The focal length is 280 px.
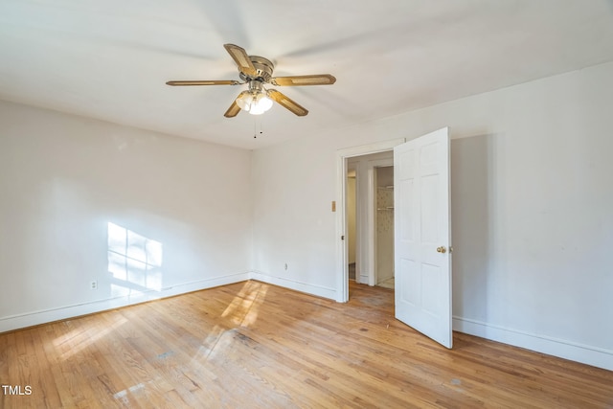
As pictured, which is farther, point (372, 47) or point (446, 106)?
point (446, 106)

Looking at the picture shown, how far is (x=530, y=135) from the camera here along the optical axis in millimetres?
2564

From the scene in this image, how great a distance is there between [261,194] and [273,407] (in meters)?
3.74

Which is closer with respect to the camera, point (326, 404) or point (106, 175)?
point (326, 404)

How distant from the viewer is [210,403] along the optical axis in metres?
1.88

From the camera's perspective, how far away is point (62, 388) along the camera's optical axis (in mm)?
2053

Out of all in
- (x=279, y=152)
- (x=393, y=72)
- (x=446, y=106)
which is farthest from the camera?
(x=279, y=152)

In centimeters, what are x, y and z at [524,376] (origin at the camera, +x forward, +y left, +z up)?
(214, -169, -134)

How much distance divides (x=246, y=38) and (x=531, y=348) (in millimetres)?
3529

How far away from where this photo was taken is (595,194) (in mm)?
2277

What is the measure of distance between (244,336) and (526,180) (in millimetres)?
3148

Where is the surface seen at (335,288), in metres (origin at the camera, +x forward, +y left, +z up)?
(4.01, -0.42, -1.22)

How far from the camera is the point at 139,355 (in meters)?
2.50

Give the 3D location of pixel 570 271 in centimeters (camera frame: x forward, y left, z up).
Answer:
(238, -227, -58)

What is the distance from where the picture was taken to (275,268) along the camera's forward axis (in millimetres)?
4895

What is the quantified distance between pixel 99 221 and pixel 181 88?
222cm

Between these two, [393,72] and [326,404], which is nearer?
[326,404]

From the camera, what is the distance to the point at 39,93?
2768 millimetres

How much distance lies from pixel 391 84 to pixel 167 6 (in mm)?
1889

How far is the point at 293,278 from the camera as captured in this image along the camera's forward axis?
459cm

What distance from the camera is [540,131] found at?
252cm

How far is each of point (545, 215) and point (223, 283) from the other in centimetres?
453

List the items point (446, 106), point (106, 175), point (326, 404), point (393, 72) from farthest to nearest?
point (106, 175) → point (446, 106) → point (393, 72) → point (326, 404)
